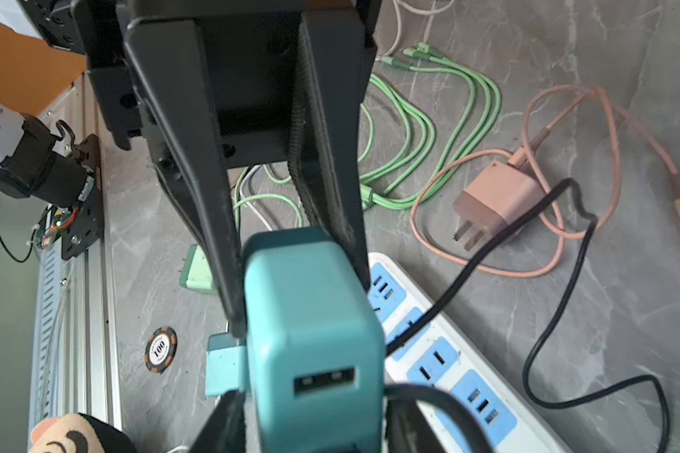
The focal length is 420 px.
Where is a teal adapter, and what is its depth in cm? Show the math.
Pixel: (317, 337)
Opposite edges: (248, 367), (382, 361)
Apparent span = √((382 − 248)² + (367 − 361)²) = 134 px
Actual span ≈ 2.5 cm
Depth = focal length × actual span / apparent span = 420 × 2.5 / 134 = 7.8 cm
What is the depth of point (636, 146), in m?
0.285
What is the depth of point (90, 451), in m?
0.324
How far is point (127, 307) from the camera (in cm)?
46.7
